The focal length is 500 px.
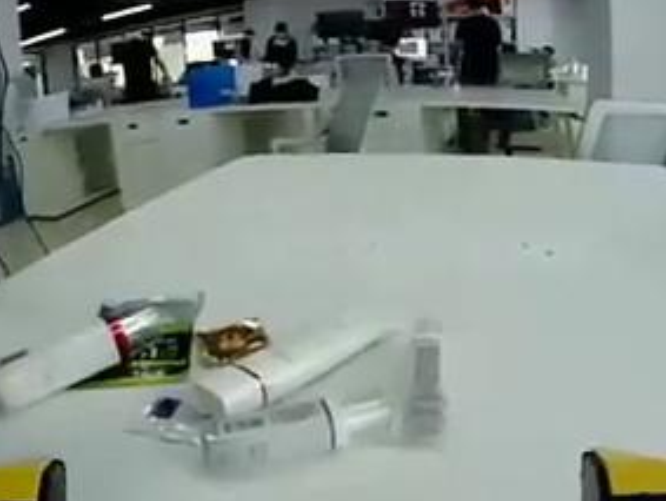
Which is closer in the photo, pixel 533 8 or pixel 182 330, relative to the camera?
pixel 182 330

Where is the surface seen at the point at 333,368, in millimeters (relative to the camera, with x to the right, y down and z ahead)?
(0, 96, 398)

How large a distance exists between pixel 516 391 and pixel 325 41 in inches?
215.78

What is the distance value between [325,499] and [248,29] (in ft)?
19.624

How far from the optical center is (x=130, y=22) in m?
5.124

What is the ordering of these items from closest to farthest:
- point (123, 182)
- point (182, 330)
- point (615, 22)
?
point (182, 330), point (615, 22), point (123, 182)

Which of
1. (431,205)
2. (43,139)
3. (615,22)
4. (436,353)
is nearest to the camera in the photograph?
(436,353)

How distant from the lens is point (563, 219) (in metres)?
0.690

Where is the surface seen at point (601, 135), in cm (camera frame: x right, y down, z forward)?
(67.4, -28.7, 109.8)

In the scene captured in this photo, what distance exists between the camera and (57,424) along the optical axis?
0.336 metres

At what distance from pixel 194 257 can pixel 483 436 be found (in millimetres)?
456

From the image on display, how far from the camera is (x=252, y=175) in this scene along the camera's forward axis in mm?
1067

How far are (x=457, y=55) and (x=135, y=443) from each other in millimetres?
4509

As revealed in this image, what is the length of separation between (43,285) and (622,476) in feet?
2.199

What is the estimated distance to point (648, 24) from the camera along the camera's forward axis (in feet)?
7.018

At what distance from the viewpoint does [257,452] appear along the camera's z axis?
0.290 metres

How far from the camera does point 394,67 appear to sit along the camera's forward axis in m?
3.566

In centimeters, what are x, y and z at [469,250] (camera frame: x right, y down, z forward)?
(17.0, 0.0, 60.6)

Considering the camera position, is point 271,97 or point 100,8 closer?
point 271,97

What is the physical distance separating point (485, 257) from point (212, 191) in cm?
58.6

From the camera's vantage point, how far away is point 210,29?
5314mm

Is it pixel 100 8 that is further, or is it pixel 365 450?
pixel 100 8

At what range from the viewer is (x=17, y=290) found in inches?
22.63
